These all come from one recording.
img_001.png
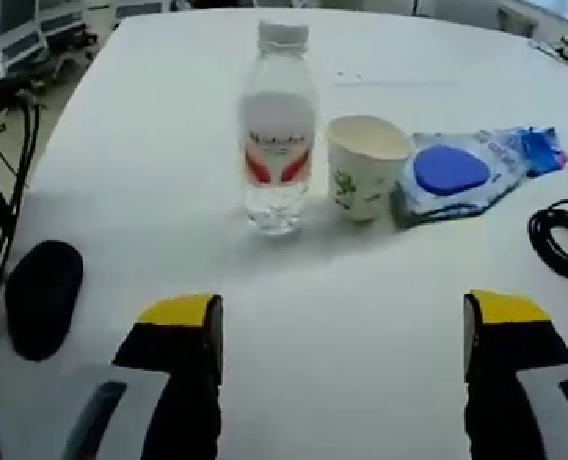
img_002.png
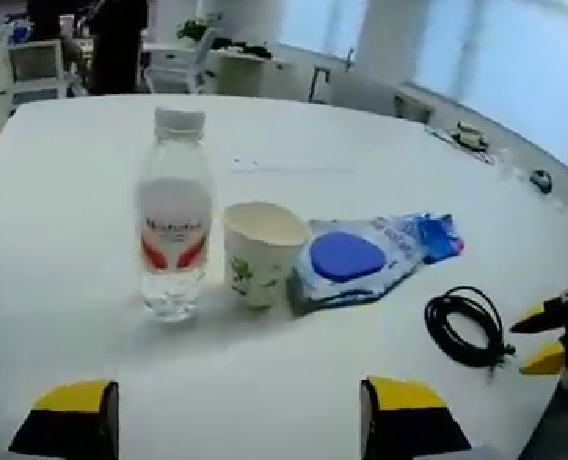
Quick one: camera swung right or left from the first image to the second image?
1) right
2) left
1) right
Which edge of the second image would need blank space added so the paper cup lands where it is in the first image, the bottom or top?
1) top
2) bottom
2) bottom
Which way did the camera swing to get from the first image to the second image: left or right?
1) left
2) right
2) right
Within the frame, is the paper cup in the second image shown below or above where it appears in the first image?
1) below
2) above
1) below
